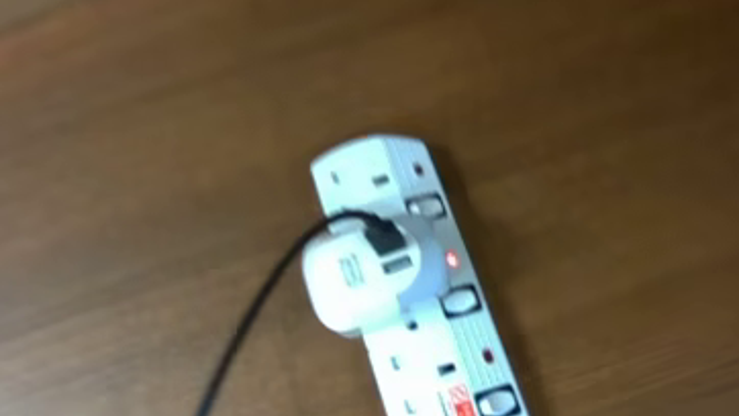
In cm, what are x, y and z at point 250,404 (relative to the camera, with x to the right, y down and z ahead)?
(-6.6, 10.9, 35.9)

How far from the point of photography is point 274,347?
368 millimetres

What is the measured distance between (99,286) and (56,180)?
0.282ft

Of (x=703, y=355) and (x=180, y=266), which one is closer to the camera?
(x=703, y=355)

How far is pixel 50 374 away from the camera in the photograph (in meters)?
0.388

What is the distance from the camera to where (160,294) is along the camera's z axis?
0.394m

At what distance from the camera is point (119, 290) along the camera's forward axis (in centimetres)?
40.0

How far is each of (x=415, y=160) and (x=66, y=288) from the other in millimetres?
230

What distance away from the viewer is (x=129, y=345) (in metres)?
0.385

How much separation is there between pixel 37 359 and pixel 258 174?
175mm

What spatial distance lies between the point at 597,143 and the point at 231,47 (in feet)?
0.796

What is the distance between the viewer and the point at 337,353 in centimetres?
36.1

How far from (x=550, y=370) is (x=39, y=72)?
399 mm

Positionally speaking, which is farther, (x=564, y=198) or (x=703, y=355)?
(x=564, y=198)

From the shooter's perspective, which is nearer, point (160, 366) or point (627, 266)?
point (627, 266)

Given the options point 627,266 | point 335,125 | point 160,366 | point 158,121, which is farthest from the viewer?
point 158,121

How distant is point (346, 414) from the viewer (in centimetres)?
34.8

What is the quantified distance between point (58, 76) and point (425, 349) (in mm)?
329

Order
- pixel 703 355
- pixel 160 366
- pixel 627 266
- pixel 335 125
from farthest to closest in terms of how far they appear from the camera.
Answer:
1. pixel 335 125
2. pixel 160 366
3. pixel 627 266
4. pixel 703 355

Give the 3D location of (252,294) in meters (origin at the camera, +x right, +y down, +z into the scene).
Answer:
(-0.068, 0.051, 0.383)

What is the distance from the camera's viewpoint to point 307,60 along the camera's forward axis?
433 mm

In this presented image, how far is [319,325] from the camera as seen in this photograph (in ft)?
1.209

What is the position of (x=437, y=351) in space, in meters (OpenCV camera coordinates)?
(0.034, 0.072, 0.327)
